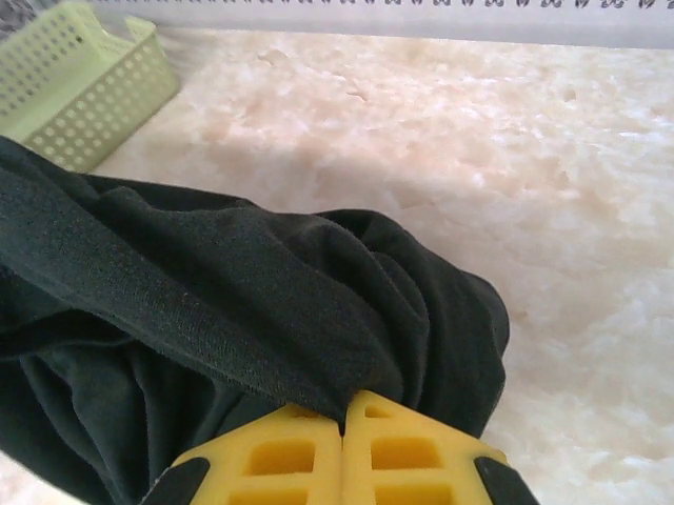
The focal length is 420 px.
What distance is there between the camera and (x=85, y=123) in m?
0.470

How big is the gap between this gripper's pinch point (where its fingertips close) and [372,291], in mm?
33

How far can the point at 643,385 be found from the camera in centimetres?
28.4

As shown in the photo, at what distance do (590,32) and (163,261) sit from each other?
1.787 feet

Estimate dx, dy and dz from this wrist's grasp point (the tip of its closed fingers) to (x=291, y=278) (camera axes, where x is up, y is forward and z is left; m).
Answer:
(0.030, 0.002, 0.011)

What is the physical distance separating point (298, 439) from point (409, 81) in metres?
0.483

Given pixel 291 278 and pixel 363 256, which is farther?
pixel 363 256

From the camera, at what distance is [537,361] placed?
0.305 meters

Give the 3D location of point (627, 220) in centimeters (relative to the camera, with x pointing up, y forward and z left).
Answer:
(3.1, 34.7, -24.6)

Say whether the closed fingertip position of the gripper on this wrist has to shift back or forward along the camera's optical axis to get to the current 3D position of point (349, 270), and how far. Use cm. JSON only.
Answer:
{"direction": "forward", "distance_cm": 2.1}

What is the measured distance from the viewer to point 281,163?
45.3cm

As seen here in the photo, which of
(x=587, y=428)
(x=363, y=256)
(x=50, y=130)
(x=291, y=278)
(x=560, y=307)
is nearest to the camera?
(x=291, y=278)

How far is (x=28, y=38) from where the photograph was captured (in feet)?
1.819

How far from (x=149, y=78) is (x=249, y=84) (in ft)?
0.398

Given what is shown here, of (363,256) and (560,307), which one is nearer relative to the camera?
(363,256)

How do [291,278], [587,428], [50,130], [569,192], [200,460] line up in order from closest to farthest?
[200,460] < [291,278] < [587,428] < [569,192] < [50,130]

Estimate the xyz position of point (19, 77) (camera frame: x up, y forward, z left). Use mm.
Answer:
(248, 564, 437)

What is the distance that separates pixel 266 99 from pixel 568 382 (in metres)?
0.440

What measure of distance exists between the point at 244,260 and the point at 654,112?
469 millimetres

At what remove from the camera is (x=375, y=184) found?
0.415 metres

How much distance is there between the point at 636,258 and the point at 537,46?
282 millimetres

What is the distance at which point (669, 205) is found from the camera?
347 mm

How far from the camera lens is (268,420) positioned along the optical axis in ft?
0.250

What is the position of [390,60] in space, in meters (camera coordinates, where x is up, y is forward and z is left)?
(0.242, 0.507, -0.065)

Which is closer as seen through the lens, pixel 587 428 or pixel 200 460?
pixel 200 460

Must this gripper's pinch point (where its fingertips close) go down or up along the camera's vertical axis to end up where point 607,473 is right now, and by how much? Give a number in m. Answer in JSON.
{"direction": "down", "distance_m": 0.104}

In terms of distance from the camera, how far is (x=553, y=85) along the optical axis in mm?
438
